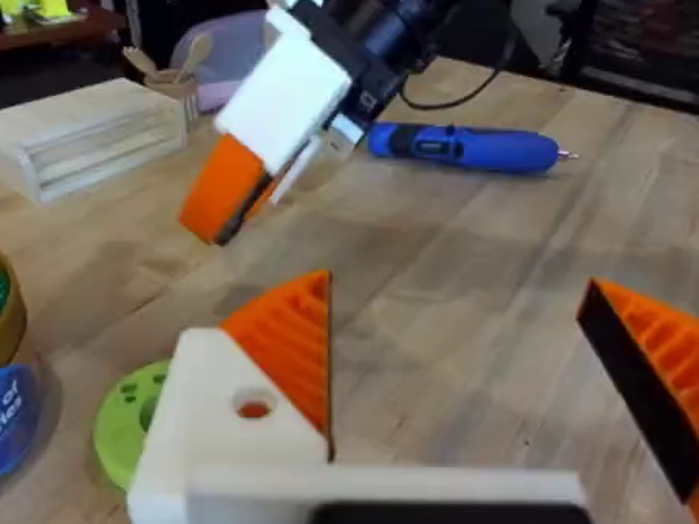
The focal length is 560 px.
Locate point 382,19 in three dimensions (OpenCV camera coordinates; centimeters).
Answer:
(1.7, -12.6, 29.5)

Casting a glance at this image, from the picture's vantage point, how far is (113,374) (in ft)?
1.20

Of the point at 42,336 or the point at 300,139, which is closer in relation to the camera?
the point at 300,139

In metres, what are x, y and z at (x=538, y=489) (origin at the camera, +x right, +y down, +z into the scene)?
(0.027, 0.032, 0.081)

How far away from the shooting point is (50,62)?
297.3 cm

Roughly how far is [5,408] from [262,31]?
25.13 inches

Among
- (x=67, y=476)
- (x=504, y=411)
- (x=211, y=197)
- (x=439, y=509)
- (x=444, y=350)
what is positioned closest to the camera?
(x=439, y=509)

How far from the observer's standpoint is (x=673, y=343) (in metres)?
0.14

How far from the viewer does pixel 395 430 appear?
347mm

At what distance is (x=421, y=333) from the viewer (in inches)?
16.54

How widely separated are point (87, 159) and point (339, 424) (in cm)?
40.1

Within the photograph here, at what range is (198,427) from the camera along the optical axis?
0.328ft

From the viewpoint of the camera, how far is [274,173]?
27.0 cm

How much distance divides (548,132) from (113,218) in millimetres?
545

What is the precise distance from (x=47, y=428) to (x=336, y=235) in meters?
0.28

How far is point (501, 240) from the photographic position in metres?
0.53
